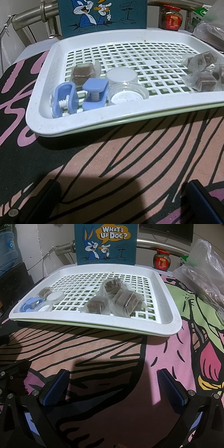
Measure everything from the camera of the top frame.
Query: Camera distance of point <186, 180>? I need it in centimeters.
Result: 10.4
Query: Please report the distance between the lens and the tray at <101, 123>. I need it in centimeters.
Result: 10.8
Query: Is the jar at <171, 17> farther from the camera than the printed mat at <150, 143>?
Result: yes
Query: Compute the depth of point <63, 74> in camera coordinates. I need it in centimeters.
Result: 21.4
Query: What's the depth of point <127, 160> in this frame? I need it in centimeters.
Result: 12.2
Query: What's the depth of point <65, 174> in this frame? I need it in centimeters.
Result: 11.6
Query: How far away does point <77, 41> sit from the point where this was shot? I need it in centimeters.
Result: 28.8
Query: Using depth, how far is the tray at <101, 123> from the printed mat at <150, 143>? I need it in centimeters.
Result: 5.4
